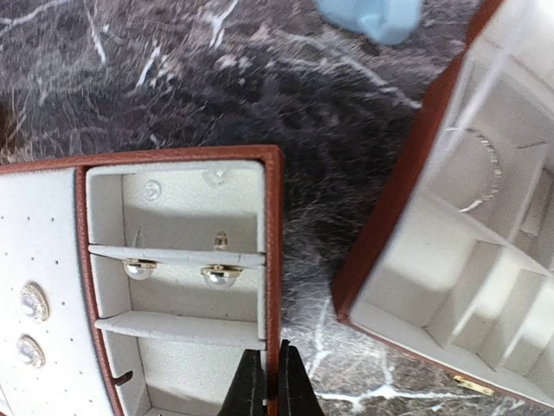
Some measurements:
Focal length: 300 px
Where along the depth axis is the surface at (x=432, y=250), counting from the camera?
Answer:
0.188 m.
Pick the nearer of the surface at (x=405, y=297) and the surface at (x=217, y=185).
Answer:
The surface at (x=217, y=185).
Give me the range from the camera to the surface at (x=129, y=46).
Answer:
0.220 m.
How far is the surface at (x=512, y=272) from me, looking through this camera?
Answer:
0.179 m.
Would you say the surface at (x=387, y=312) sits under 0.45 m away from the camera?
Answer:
Yes.
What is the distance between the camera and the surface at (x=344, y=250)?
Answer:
0.199 m.
